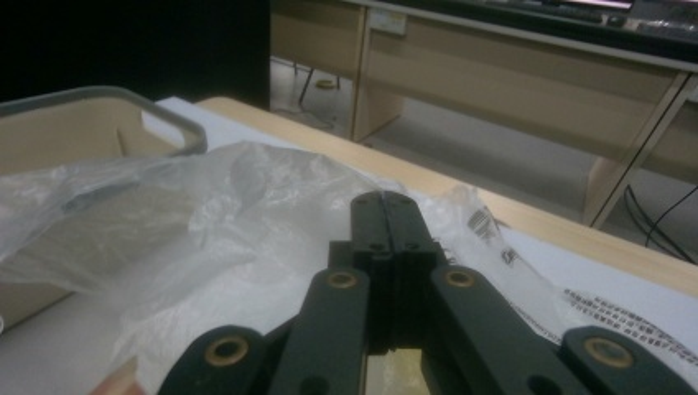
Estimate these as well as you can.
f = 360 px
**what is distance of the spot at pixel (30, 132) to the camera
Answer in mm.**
Around 361 millimeters.

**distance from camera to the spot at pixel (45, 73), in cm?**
The spot at pixel (45, 73) sits about 96.3 centimeters away.

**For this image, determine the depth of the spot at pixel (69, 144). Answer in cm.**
The camera is 39.4 centimeters from the spot at pixel (69, 144).

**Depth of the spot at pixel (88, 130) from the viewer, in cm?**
The depth is 40.3 centimeters.

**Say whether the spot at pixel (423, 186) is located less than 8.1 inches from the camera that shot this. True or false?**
false

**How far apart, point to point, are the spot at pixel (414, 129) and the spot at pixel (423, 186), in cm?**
Roughly 184.7 centimeters.

